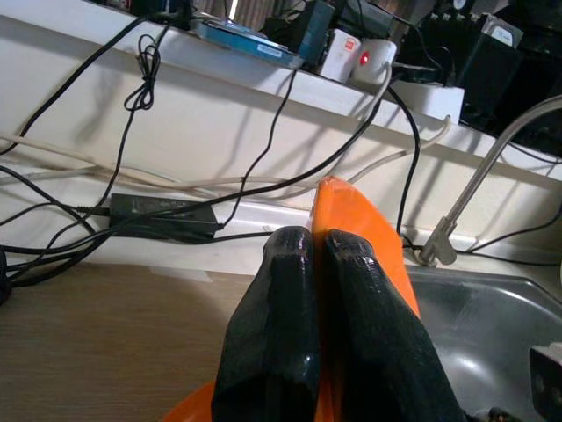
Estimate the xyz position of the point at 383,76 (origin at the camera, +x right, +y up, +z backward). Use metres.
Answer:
(0.135, 0.187, -0.486)

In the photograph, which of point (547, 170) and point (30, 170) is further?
point (547, 170)

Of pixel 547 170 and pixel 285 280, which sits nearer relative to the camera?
pixel 285 280

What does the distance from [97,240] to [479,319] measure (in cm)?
67.7

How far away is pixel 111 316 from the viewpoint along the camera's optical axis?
1.083ft

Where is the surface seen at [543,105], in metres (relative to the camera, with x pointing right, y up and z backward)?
(0.354, 0.146, -0.484)

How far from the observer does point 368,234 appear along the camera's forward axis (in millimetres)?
155

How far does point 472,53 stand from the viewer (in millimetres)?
590

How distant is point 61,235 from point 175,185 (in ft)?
0.474

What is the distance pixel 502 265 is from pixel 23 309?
819mm

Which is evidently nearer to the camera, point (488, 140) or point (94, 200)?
point (94, 200)

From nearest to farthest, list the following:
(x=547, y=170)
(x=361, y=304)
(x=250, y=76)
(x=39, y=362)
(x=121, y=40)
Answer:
(x=361, y=304) → (x=39, y=362) → (x=121, y=40) → (x=250, y=76) → (x=547, y=170)

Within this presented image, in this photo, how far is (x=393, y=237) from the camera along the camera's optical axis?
17.3cm

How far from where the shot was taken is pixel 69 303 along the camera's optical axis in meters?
0.328

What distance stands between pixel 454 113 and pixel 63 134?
51.5 centimetres

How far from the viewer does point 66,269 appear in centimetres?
35.5

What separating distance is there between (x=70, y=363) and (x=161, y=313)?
89 mm

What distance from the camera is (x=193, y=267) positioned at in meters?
0.432

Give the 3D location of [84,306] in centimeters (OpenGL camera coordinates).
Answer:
(-18.7, -8.8, -33.1)

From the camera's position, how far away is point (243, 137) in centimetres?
49.9

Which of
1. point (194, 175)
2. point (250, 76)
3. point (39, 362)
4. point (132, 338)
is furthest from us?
point (194, 175)

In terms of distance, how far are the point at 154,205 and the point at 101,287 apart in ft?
0.448

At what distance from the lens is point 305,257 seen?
0.074 metres
